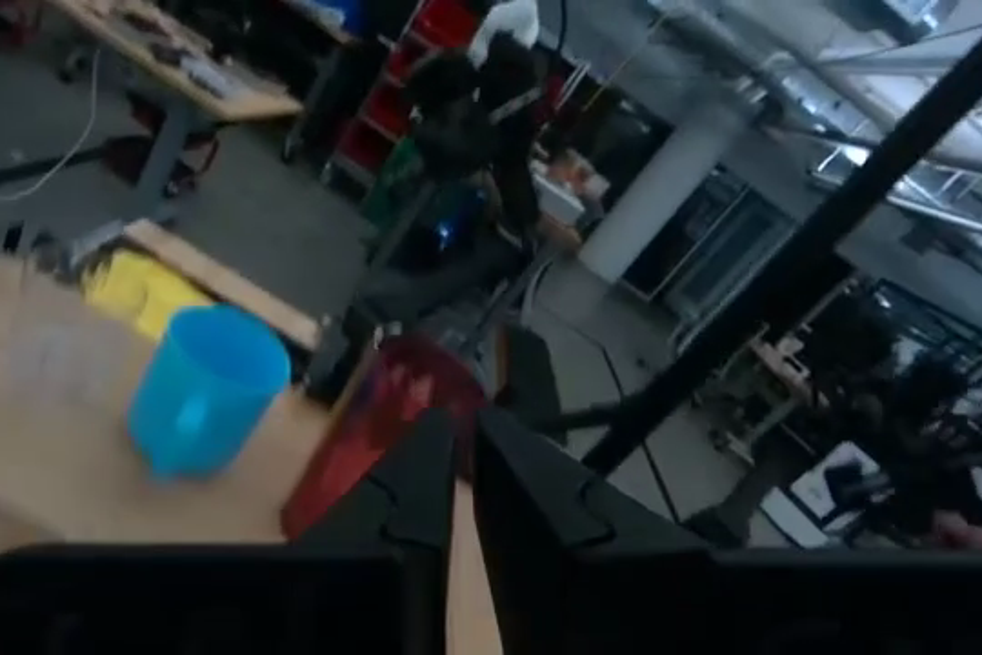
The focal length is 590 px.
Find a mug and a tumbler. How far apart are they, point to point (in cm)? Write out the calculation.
Mug: pixel (206, 386), depth ≈ 36.2 cm
Tumbler: pixel (377, 428), depth ≈ 36.7 cm
Difference in the image plane ≈ 10.8 cm
Depth difference = 36.7 - 36.2 = 0.5 cm
Total distance = sqrt(difference in the image plane^2 + depth difference^2) = sqrt(10.8^2 + 0.5^2) = 10.8 cm
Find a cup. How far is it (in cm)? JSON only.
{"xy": [50, 355], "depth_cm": 41.8}
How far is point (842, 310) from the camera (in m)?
4.846
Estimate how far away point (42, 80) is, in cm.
300.5
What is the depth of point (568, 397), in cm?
363.6
